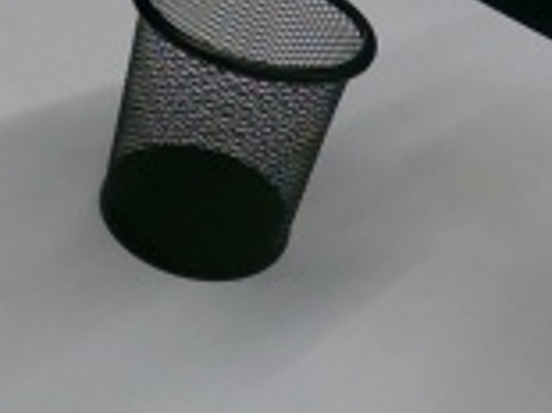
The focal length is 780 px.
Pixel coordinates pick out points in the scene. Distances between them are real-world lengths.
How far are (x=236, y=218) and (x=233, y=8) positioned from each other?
0.092 m

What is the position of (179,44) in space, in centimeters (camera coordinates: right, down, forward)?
(-3.2, -5.3, 25.2)

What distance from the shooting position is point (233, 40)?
33.1cm

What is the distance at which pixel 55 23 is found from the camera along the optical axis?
42.8 centimetres

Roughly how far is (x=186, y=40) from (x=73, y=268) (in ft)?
0.330

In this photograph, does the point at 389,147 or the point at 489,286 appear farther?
the point at 389,147

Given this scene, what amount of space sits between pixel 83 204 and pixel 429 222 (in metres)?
0.168

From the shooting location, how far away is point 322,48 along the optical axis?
12.25 inches

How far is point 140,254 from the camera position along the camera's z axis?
0.306 metres

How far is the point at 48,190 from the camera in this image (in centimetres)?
32.0

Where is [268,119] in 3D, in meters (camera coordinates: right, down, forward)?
(-0.003, -0.030, 0.269)

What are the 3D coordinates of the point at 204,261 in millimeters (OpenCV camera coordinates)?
(-29, 22, 304)

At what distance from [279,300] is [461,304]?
0.279 ft

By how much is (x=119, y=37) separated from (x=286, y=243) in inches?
7.14

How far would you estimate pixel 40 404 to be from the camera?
0.244 m

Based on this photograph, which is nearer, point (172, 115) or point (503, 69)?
point (172, 115)

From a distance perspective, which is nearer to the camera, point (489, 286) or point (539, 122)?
point (489, 286)

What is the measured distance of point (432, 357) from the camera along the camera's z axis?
314 millimetres

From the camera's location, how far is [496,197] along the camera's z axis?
422 millimetres

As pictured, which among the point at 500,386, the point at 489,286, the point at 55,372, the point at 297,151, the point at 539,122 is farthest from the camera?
the point at 539,122

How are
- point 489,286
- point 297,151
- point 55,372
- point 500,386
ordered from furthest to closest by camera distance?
point 489,286 → point 500,386 → point 297,151 → point 55,372

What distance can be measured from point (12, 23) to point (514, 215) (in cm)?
28.8

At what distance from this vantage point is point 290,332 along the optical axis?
301 millimetres
